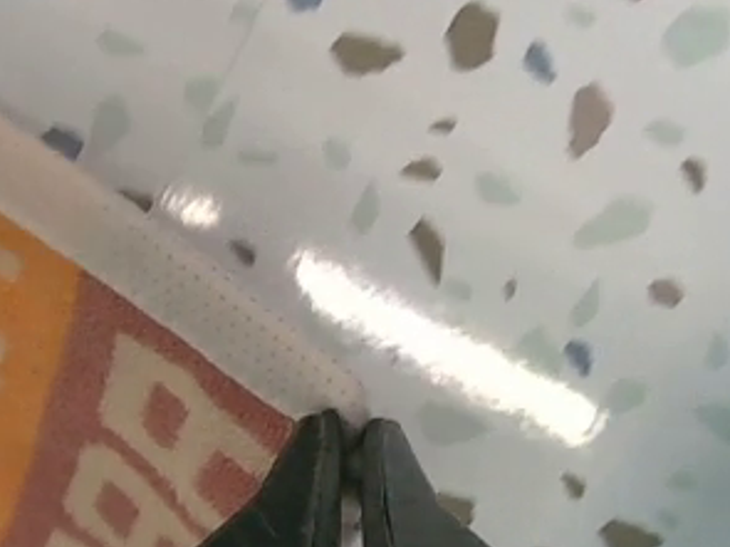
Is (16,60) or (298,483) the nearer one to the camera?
(298,483)

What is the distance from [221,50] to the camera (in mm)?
268

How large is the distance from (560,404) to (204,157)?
12.3cm

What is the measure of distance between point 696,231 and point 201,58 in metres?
0.15

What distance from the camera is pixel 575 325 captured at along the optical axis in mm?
282

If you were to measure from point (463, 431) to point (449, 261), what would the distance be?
0.05m

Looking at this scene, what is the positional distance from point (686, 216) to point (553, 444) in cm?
7.7

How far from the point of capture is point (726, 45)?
0.29 m

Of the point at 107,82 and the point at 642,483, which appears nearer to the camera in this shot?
the point at 107,82

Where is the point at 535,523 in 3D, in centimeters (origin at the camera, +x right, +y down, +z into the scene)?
(5.0, 7.3, 28.2)

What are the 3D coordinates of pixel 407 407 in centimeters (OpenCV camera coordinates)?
(1.2, 3.8, 27.7)

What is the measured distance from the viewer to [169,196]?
0.27 meters

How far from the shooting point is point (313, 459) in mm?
121

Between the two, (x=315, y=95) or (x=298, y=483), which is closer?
(x=298, y=483)

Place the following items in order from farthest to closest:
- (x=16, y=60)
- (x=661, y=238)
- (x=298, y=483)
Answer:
(x=661, y=238) → (x=16, y=60) → (x=298, y=483)

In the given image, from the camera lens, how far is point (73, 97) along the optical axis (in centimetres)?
26.3

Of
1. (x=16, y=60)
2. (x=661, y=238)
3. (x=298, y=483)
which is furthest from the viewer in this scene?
(x=661, y=238)

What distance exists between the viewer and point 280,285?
272mm

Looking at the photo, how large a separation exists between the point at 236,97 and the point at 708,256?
144mm

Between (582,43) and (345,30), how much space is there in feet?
0.22

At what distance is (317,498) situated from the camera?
10.7 cm

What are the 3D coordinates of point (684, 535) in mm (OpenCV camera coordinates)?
(96, 79, 288)

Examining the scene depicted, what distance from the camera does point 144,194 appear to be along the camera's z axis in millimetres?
266
